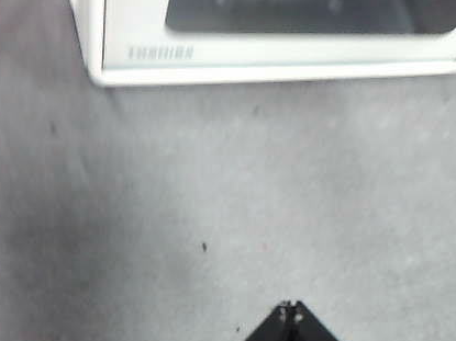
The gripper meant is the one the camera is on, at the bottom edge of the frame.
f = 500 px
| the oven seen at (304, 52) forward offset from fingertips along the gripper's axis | 11 inches. |
